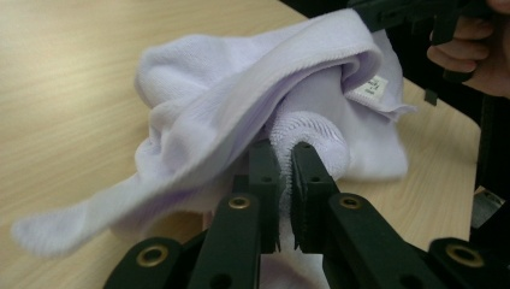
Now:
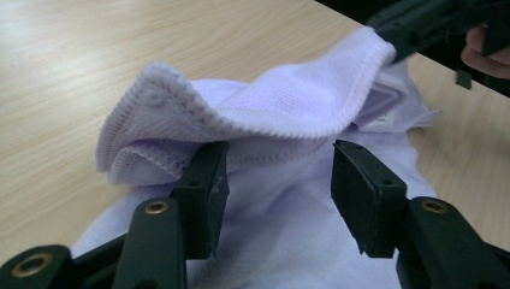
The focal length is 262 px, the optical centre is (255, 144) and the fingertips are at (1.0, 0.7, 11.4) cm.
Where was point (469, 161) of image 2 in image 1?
[430, 164]
